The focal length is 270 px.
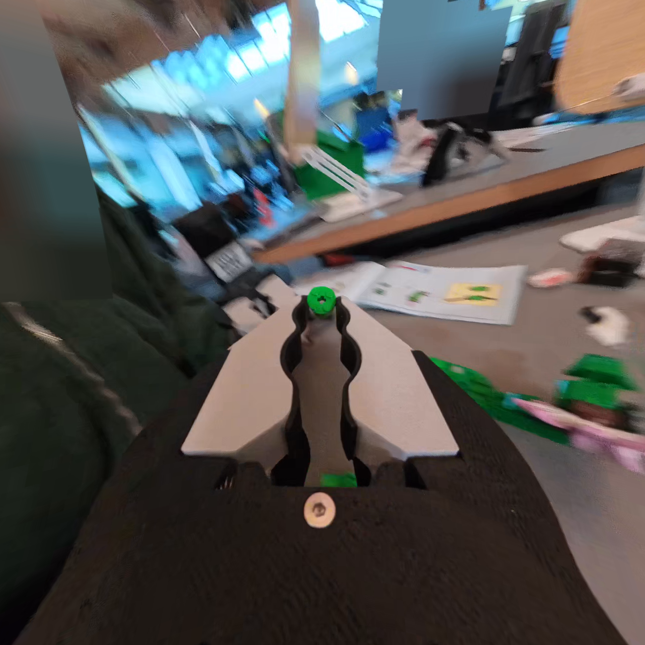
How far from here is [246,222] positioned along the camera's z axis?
4.21 metres

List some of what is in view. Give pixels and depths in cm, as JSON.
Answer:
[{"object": "round green stud", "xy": [321, 299], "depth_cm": 14.9}, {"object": "booklet", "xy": [443, 291], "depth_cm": 36.1}]

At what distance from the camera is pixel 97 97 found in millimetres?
4147

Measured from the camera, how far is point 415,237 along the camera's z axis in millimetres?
504

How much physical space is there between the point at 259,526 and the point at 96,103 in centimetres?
637.5

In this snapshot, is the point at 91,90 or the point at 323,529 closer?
the point at 323,529

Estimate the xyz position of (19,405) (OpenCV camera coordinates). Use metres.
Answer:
(-0.213, 0.058, 0.191)

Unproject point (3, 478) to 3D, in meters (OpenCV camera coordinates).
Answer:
(-0.199, 0.097, 0.169)

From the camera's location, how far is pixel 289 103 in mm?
408

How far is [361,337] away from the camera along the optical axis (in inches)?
4.04

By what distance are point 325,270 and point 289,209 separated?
0.30m

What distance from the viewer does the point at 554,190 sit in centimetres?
44.0

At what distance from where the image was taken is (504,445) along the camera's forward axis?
2.56 inches

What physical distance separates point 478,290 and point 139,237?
0.45 m

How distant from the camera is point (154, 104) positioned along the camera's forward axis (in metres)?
4.40

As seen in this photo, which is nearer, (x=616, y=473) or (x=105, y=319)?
(x=616, y=473)

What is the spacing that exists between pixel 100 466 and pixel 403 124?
1.47 metres

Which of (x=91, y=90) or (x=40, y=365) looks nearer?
(x=40, y=365)
